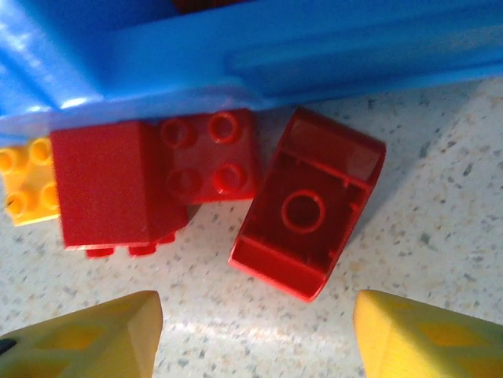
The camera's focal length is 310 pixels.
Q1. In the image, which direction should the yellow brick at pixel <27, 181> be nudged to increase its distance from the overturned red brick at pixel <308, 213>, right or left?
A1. left

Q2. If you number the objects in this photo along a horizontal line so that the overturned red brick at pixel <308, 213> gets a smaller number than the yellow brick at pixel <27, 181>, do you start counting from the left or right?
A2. right

